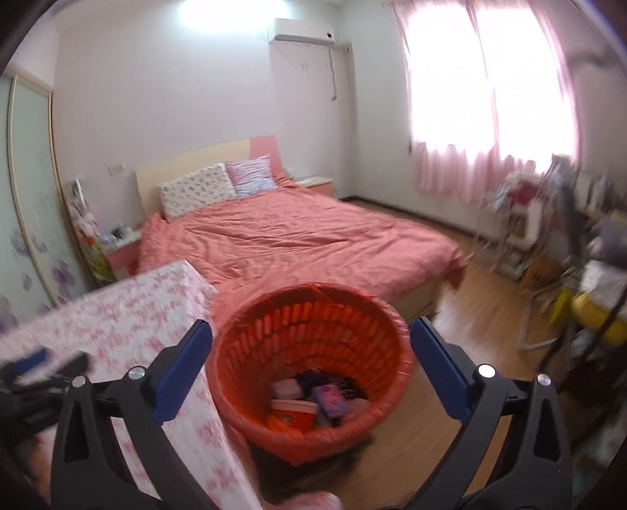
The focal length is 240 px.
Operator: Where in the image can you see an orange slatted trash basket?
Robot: x=313, y=326
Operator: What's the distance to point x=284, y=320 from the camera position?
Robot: The camera is 42.9 centimeters from point x=284, y=320.
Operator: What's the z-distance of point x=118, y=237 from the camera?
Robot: Its depth is about 170.6 centimeters.
